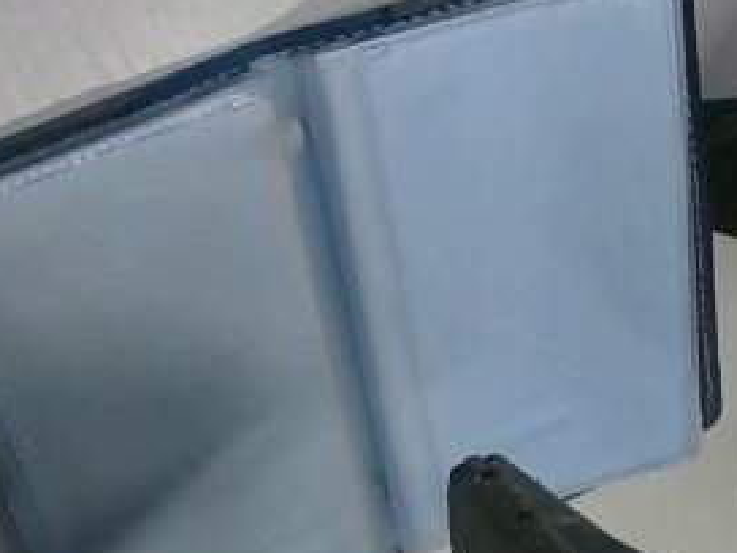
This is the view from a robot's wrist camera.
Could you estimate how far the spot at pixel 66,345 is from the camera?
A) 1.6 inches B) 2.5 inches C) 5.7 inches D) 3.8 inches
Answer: C) 5.7 inches
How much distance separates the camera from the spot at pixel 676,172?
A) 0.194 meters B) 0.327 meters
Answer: A) 0.194 meters
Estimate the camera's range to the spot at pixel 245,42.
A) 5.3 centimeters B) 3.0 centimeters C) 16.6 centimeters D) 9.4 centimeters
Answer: C) 16.6 centimeters
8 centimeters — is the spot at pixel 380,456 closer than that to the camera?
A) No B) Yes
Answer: A) No
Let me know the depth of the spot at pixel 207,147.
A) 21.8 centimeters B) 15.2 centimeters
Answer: B) 15.2 centimeters
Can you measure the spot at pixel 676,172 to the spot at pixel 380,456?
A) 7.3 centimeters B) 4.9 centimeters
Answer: A) 7.3 centimeters
